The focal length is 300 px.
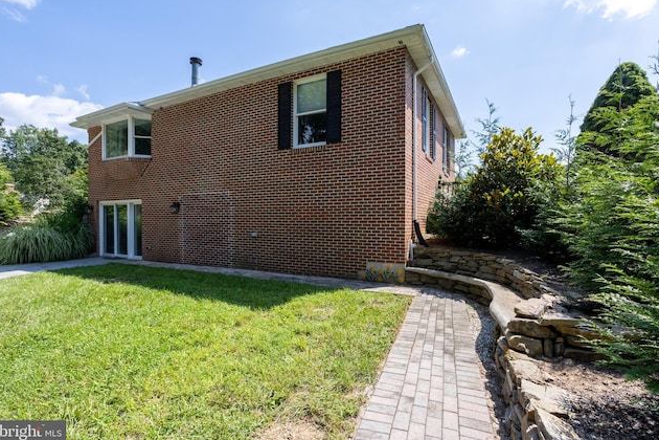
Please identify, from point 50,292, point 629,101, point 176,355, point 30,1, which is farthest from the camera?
point 629,101

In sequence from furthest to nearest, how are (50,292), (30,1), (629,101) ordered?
(629,101)
(30,1)
(50,292)

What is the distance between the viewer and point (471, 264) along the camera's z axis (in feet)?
18.4

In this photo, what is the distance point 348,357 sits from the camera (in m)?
2.93

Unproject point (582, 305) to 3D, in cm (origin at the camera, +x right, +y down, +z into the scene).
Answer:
(247, 83, 294)

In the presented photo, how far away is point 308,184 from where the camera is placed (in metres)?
6.97

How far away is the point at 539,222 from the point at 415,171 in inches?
99.2

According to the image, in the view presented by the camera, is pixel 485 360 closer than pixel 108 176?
Yes

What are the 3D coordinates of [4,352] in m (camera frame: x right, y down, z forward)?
(-3.34, 1.36, 3.07)

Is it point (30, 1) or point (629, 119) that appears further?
point (30, 1)

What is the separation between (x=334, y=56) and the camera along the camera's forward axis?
21.0 feet

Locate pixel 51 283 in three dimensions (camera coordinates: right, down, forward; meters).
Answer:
(-5.65, 1.28, 6.08)

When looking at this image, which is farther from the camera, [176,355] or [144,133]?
[144,133]

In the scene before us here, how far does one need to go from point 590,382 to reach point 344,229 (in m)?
4.85

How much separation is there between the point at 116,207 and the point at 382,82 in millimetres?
9946

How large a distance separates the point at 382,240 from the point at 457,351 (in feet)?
10.5

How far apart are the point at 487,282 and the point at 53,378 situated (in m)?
5.53

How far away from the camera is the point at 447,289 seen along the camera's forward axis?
5.74m

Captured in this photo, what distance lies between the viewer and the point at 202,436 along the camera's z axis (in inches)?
74.4

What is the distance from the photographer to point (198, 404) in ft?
7.21

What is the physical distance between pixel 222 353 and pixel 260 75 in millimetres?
6516

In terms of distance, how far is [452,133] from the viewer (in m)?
12.7

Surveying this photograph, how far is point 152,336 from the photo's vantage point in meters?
3.41
